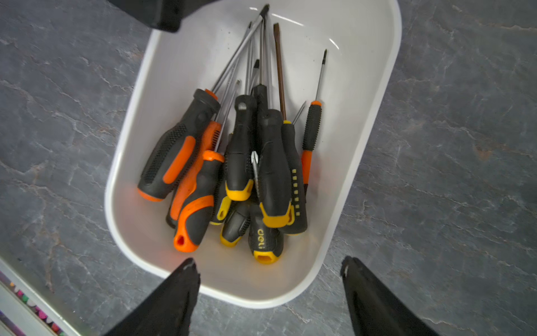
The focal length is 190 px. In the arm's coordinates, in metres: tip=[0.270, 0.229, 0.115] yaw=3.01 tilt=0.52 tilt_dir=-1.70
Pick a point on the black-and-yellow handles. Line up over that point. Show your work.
Black-and-yellow handles: pixel (265, 242)
Where the gripper would land: (269, 231)
Error right in the picture ≈ -0.004 m
Error up in the picture ≈ -0.009 m
Picture right, in the arm's axes = (cos(yaw), sin(yaw)) = (cos(3.01), sin(3.01)) = (-0.991, 0.131)
Picture up, in the arm's axes = (-sin(yaw), cos(yaw)) = (-0.131, -0.991)
Move = error right × picture right + error up × picture up = -0.004 × (-0.991, 0.131) + (-0.009) × (-0.131, -0.991) = (0.005, 0.008) m
Target = tip + move = (0.270, 0.229) + (0.005, 0.008) = (0.275, 0.237) m
Distance to move = √(0.005² + 0.008²) = 0.009 m
Already lined up (within 0.02 m)? 0.009 < 0.02, so yes
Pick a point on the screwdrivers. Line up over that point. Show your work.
Screwdrivers: pixel (247, 163)
Where the gripper would land: (269, 231)
Error right in the picture ≈ -0.019 m
Error up in the picture ≈ 0.055 m
Picture right, in the arm's axes = (cos(yaw), sin(yaw)) = (cos(3.01), sin(3.01)) = (-0.991, 0.131)
Picture up, in the arm's axes = (-sin(yaw), cos(yaw)) = (-0.131, -0.991)
Move = error right × picture right + error up × picture up = -0.019 × (-0.991, 0.131) + 0.055 × (-0.131, -0.991) = (0.012, -0.057) m
Target = tip + move = (0.270, 0.229) + (0.012, -0.057) = (0.282, 0.172) m
Distance to move = √(0.012² + (-0.057)²) = 0.058 m
Already lined up (within 0.02 m)? 0.058 ≥ 0.02, so no
